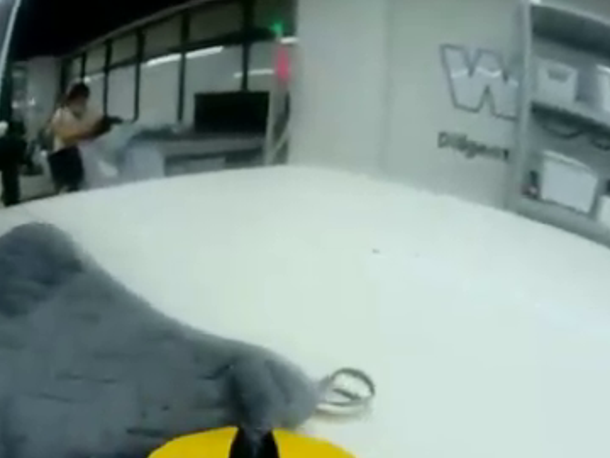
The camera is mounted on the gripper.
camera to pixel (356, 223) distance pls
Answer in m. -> Somewhere near 0.492 m.
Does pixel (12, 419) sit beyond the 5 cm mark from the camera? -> yes
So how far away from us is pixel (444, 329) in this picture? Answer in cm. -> Roughly 23.5 cm from the viewpoint.
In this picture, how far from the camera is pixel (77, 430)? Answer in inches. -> 3.9 in, roughly.
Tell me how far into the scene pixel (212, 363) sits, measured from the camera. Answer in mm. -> Looks like 150 mm.
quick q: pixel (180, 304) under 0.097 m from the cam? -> no
